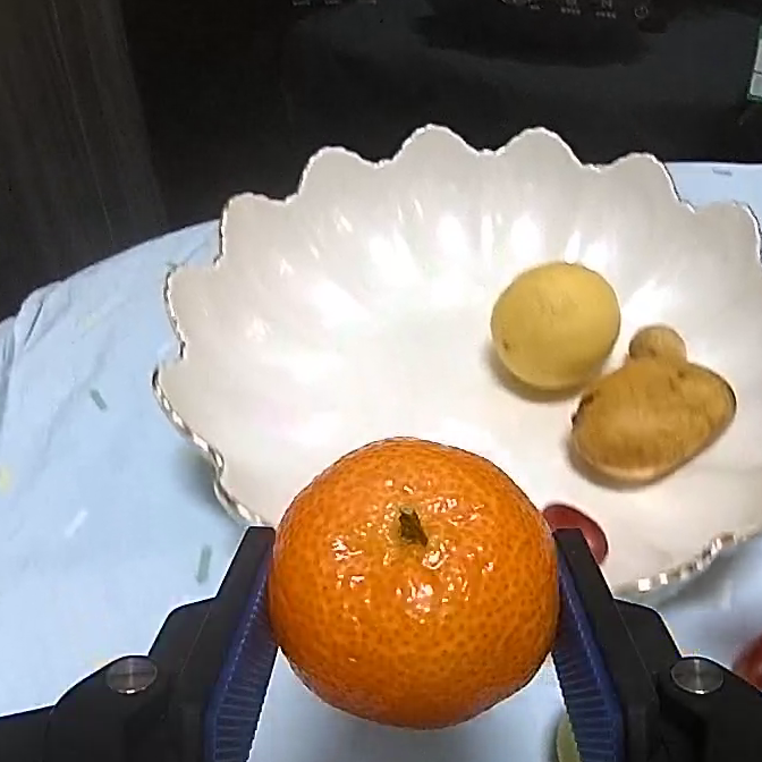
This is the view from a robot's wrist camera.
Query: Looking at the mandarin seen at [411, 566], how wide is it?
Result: About 1.7 inches
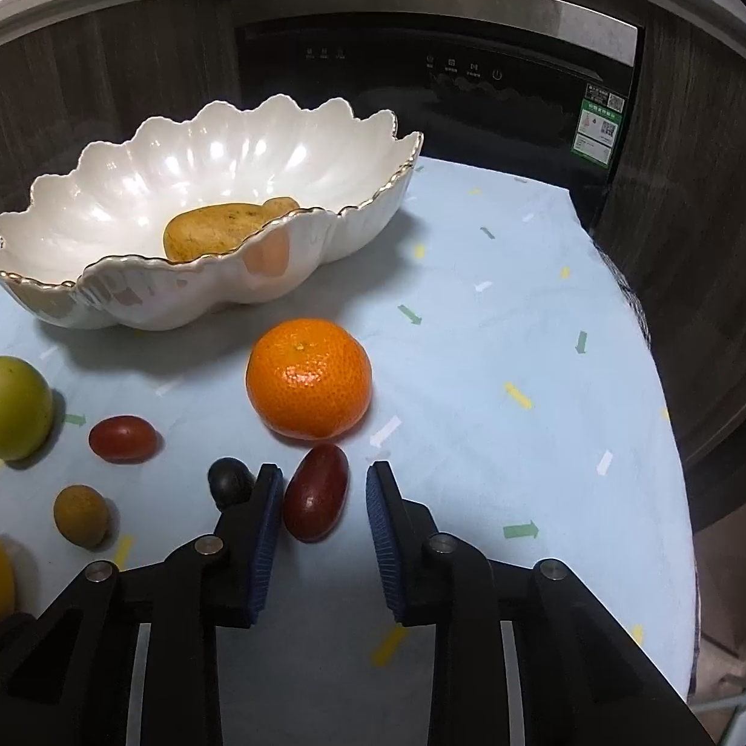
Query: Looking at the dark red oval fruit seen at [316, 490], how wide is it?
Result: About 0.7 inches
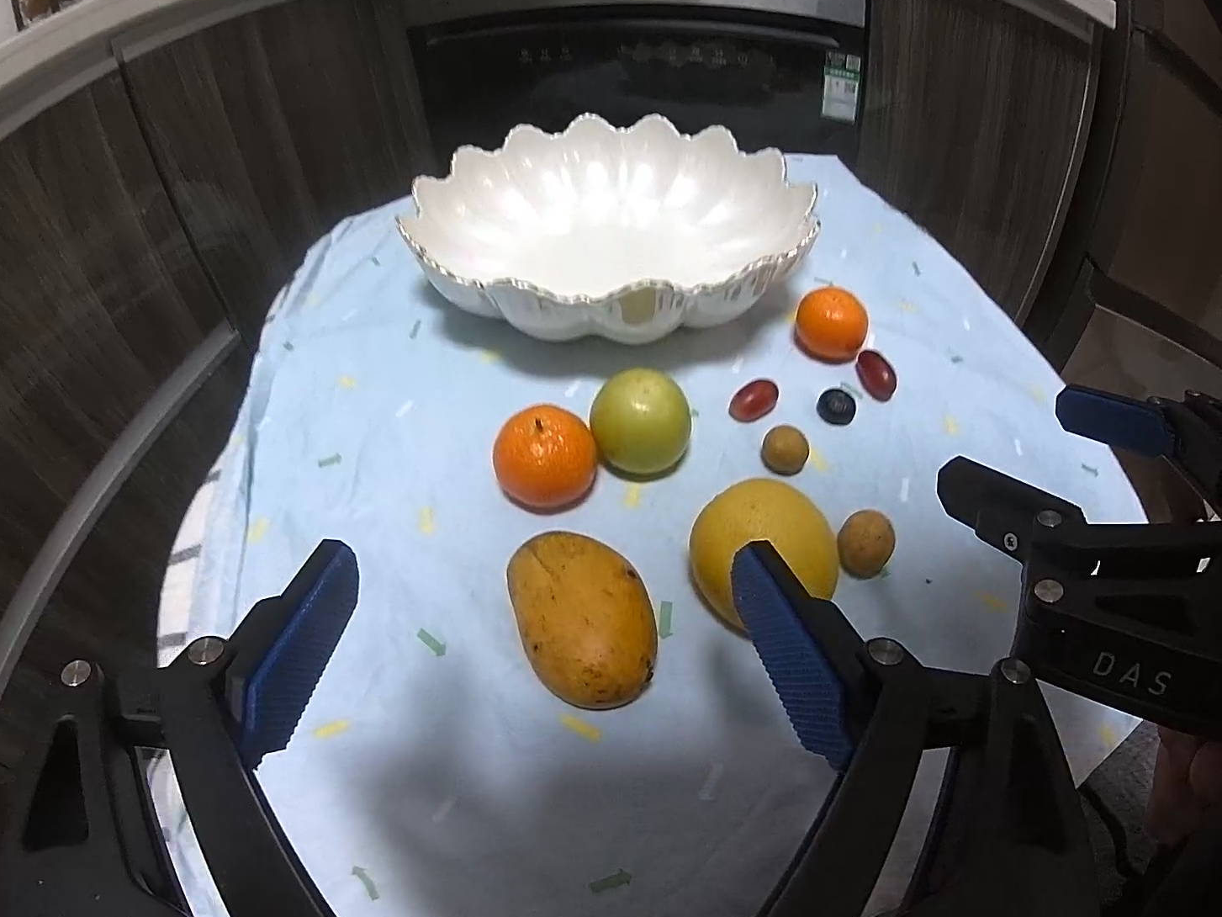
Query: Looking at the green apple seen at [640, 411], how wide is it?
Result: About 1.8 inches
